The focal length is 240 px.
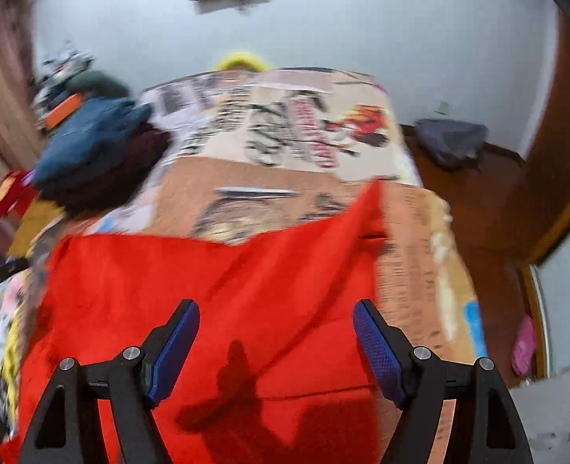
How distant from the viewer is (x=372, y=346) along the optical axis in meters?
0.086

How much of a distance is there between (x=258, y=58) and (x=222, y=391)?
151.5 cm

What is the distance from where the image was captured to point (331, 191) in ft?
1.237

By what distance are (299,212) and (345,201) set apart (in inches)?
2.85

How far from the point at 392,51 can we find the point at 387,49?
33mm

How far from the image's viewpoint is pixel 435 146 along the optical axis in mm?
1086

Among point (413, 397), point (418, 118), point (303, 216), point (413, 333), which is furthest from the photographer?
point (418, 118)

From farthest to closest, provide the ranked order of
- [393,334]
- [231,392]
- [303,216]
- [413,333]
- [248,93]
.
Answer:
[248,93], [303,216], [413,333], [231,392], [393,334]

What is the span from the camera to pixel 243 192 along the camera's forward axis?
0.370 m

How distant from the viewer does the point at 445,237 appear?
28.4 centimetres

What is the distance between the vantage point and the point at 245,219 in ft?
1.129

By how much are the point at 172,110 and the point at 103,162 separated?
0.348 meters

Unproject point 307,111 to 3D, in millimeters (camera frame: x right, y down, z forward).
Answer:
(58, -294, 548)

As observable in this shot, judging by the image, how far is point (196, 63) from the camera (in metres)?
1.181

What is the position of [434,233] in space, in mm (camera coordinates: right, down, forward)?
(201, 1, 284)

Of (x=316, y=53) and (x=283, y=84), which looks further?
(x=316, y=53)

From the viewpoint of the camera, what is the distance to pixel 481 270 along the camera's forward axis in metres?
0.786

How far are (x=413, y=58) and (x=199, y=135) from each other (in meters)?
1.334

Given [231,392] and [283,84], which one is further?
[283,84]

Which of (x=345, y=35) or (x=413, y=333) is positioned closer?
(x=413, y=333)

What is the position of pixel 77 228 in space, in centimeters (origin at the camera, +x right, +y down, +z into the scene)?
(-43.3, -1.2, 37.7)

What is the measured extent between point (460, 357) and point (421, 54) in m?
1.511

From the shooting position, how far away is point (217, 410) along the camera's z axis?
0.452 ft
